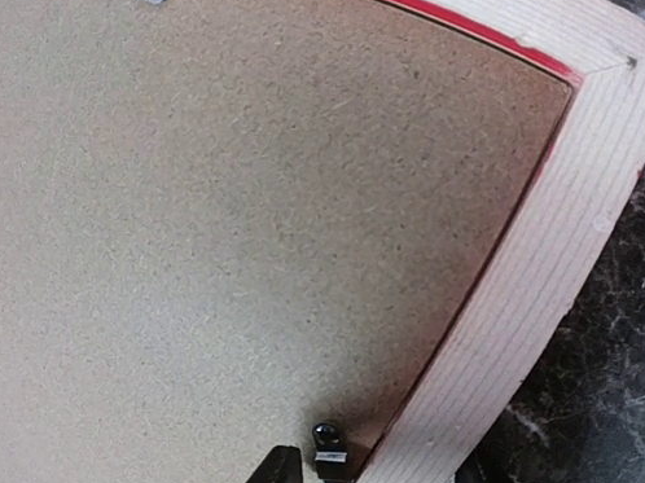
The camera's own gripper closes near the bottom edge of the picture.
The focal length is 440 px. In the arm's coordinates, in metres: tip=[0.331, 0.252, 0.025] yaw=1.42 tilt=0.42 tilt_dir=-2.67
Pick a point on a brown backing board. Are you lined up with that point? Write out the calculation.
Brown backing board: pixel (249, 184)
Going straight down, the gripper lands at: (378, 465)
Offset right in the image ≈ -0.030 m
Offset up in the image ≈ 0.063 m
Image right, in the arm's axes = (cos(yaw), sin(yaw)) = (cos(1.42), sin(1.42)) = (0.150, 0.989)
Image up, in the arm's axes = (-sin(yaw), cos(yaw)) = (-0.989, 0.150)
Move = offset right * image right + offset up * image up = -0.030 * (0.150, 0.989) + 0.063 * (-0.989, 0.150) = (-0.067, -0.020) m
Goal = tip + move = (0.331, 0.252) + (-0.067, -0.020) = (0.264, 0.232) m
Distance to move = sqrt((-0.067)^2 + (-0.020)^2) = 0.070 m
Lined up (within 0.02 m)? 0.070 >= 0.02, so no
